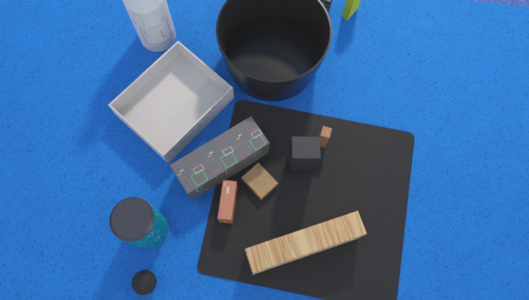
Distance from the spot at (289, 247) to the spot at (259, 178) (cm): 14 cm
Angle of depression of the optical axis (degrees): 73°
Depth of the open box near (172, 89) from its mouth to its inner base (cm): 4 cm
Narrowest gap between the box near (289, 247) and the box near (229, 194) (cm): 5 cm
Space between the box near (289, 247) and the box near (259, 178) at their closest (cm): 8 cm
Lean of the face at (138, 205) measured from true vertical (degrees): 90°
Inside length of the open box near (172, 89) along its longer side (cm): 17 cm
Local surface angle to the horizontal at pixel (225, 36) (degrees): 83°
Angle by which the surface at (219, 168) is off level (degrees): 1°
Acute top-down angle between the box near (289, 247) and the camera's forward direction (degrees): 67°
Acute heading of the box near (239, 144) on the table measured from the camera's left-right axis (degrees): 33°
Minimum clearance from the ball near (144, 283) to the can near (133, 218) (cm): 4 cm
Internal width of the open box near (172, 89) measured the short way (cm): 13 cm
